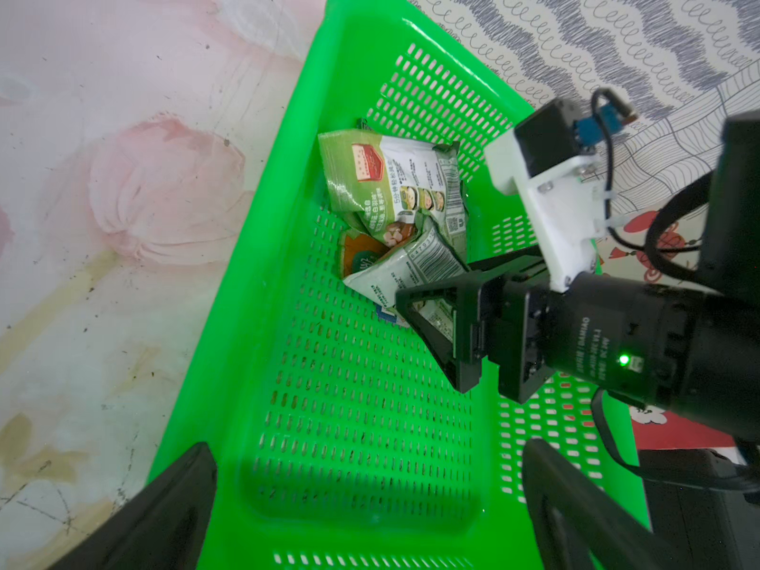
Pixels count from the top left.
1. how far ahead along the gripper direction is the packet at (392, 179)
About 0.171 m
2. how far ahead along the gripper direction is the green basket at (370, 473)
About 0.073 m
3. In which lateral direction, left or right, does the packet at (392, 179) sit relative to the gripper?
Right
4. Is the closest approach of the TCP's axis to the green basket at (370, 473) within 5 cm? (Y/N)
N
